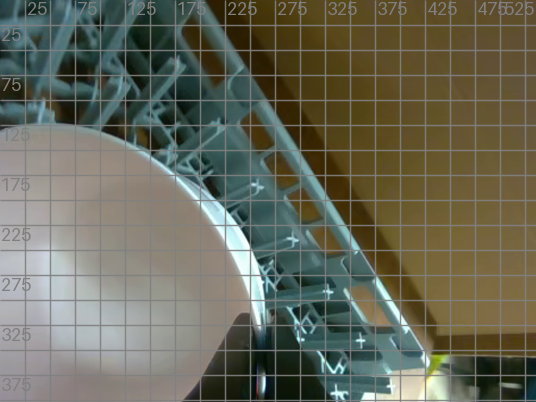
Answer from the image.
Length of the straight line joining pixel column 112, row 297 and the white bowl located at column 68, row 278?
1.9cm.
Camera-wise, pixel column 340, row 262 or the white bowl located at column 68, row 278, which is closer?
The white bowl located at column 68, row 278.
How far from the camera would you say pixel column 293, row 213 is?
32.4cm.
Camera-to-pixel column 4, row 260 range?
13.4cm.
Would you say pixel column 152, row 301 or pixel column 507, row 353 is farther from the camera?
Pixel column 507, row 353.
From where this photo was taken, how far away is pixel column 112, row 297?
15.2cm.
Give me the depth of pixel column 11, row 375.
12.9cm.
